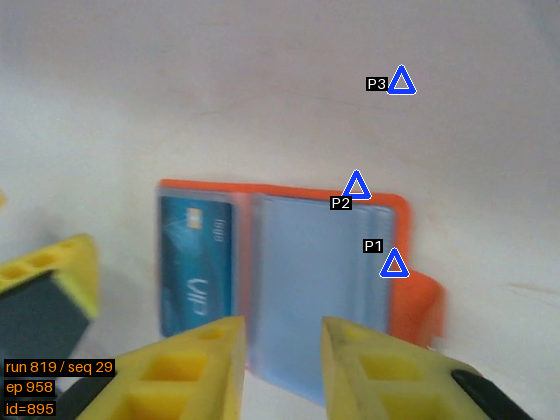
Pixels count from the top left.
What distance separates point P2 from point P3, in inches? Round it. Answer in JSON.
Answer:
{"estimate_in": 2}
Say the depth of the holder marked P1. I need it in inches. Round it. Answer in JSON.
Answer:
{"estimate_in": 6}
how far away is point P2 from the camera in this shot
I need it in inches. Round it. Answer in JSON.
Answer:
{"estimate_in": 6}
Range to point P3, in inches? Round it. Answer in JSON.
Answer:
{"estimate_in": 6}
